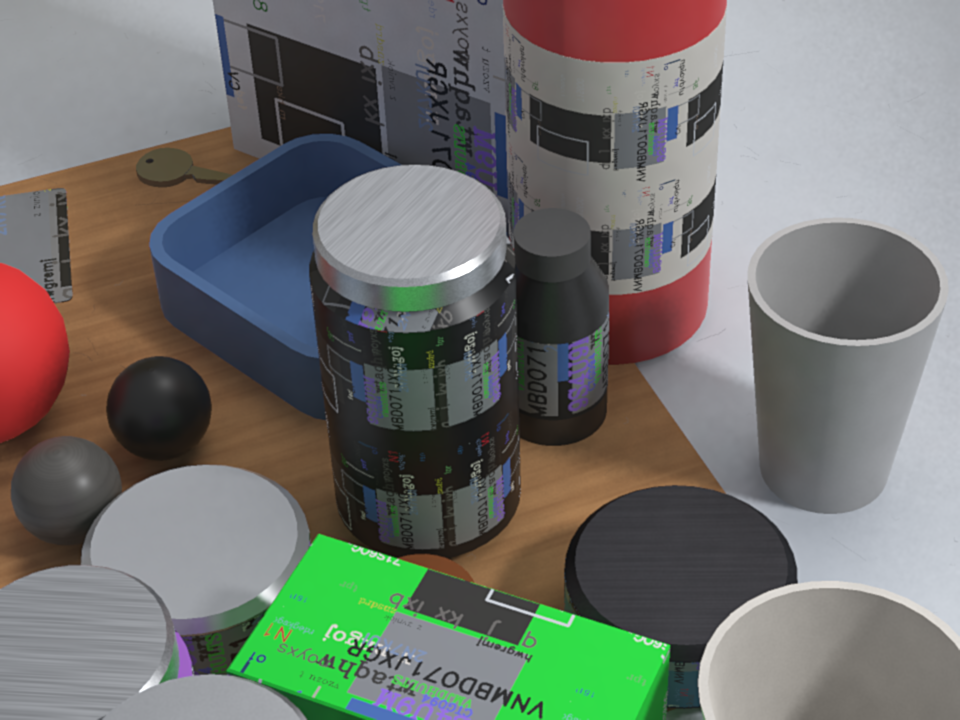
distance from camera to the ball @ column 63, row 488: 73.9 centimeters
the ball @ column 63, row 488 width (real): 3.8 centimeters
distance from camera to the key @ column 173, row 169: 94.3 centimeters
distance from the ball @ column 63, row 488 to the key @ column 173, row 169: 24.9 centimeters
